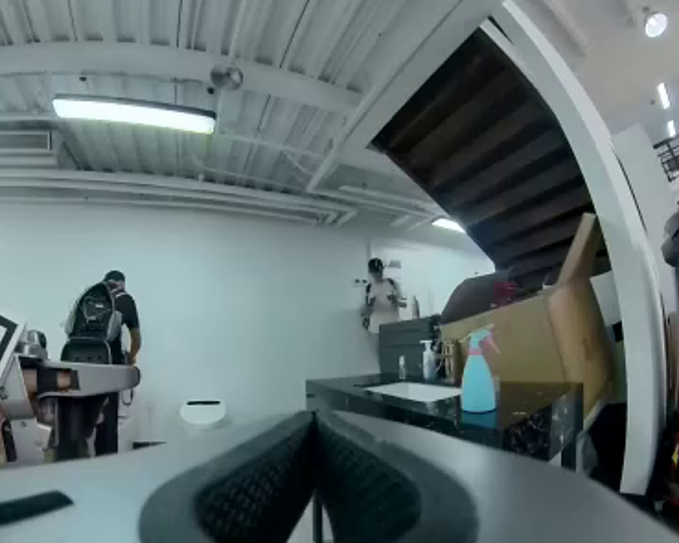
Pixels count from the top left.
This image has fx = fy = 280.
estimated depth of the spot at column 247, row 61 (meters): 1.57
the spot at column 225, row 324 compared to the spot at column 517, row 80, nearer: spot at column 517, row 80
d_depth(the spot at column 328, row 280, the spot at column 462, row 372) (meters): 2.20
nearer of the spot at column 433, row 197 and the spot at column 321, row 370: spot at column 433, row 197
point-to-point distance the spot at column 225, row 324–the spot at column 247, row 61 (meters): 2.30
